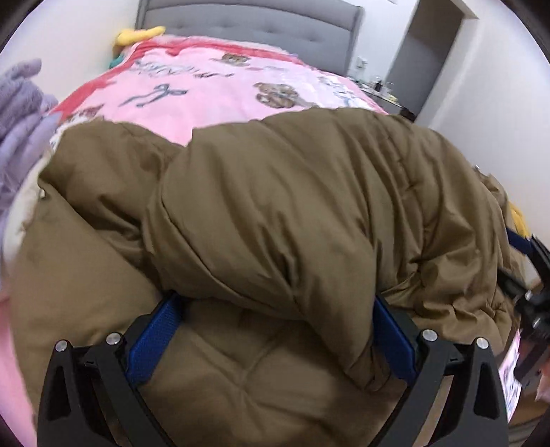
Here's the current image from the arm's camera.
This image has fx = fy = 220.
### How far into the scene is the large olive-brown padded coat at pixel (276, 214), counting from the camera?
8.1 centimetres.

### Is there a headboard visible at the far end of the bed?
Yes, a headboard is visible at the far end of the bed.

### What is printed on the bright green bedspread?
The bedspread is pink, not green.

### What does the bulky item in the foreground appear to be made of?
Padded, quilted synthetic fabric.

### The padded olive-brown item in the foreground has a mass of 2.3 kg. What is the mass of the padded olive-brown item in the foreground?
The padded olive-brown item has a mass of 2.3 kg.

